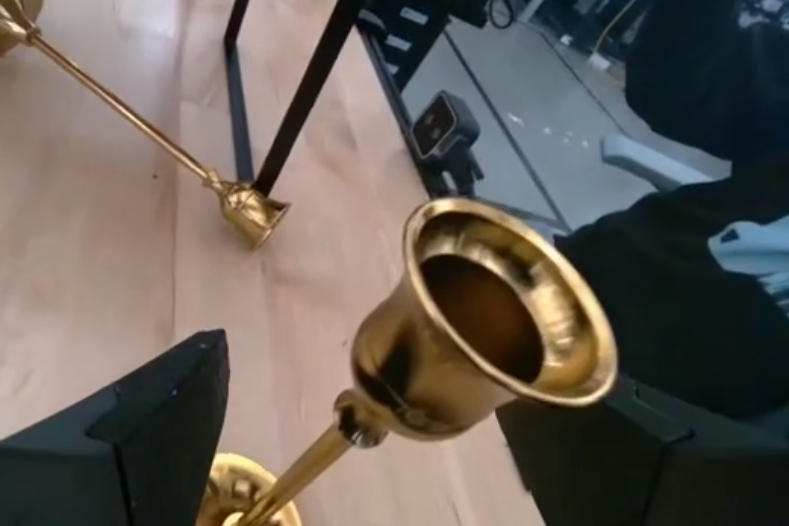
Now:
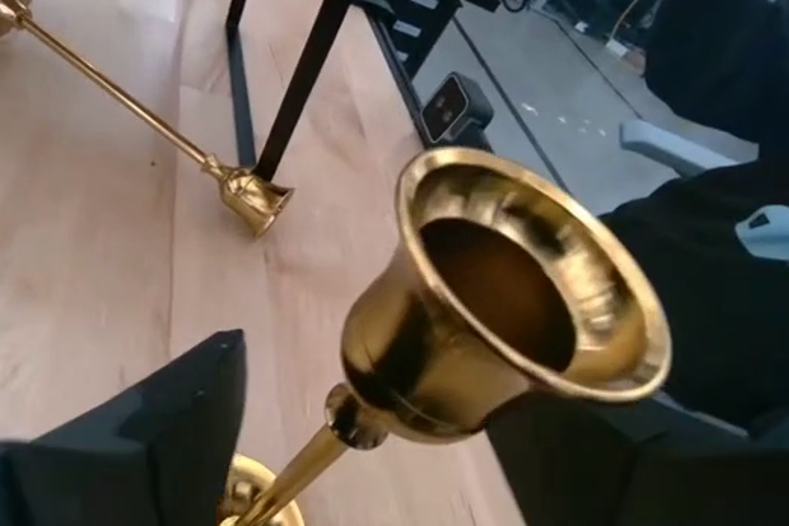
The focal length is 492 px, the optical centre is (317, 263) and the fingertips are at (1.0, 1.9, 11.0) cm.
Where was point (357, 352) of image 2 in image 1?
[367, 363]
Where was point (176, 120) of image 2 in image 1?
[177, 135]
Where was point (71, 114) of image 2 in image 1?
[76, 127]
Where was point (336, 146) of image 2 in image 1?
[330, 161]
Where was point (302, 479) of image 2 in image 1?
[304, 478]
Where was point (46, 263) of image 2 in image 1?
[55, 272]
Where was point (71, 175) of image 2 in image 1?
[78, 187]
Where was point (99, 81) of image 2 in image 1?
[103, 96]
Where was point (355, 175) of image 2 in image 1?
[348, 189]
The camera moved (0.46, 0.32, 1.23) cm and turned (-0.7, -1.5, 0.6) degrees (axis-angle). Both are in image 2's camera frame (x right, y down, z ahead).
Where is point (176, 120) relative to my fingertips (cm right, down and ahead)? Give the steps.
Match in image 1: (177, 135)
Lens distortion: small
Without the rotation = (177, 135) rotated by (0.7, 1.5, -0.6) degrees = (189, 131)
Shift in x = 189 - 176 = 13 px
Pixels from centre = 189 - 317 = -128 px
Depth = (focal length * move right - pixels from centre * move ahead) / shift = (492 * 0.46 - (-128) * 1.23) / 13 = (226.32 - (-157.44)) / 13 = 383.76 / 13 = 29.5 cm
Right of the camera = (x - centre x) * depth / focal length = (176 - 317) * 29.5 / 492 = -8.5 cm
Down from the camera = (y - centre y) * depth / focal length = (120 - 263) * 29.5 / 492 = -8.6 cm
From the fingertips = (right, down, depth) - fingertips = (-8.5, -8.6, 29.5) - (1.0, 1.9, 11.0) = (-9.5, -10.5, 18.5) cm
Would the fingertips close on that exact spot? no
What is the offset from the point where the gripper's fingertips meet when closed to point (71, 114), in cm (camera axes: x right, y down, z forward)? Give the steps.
Match in image 1: (76, 127)
Lens distortion: small
Without the rotation = (76, 127) rotated by (0.7, 1.5, -0.6) degrees = (90, 125)
Shift in x = 90 - 71 = 19 px
Pixels from centre = 90 - 317 = -227 px
Depth = (focal length * move right - pixels from centre * move ahead) / shift = (492 * 0.46 - (-227) * 1.23) / 19 = (226.32 - (-279.21)) / 19 = 505.53 / 19 = 26.6 cm
Right of the camera = (x - centre x) * depth / focal length = (71 - 317) * 26.6 / 492 = -13.3 cm
Down from the camera = (y - centre y) * depth / focal length = (114 - 263) * 26.6 / 492 = -8.1 cm
From the fingertips = (right, down, depth) - fingertips = (-13.3, -8.1, 26.6) - (1.0, 1.9, 11.0) = (-14.3, -10.0, 15.6) cm
Would the fingertips close on that exact spot? no
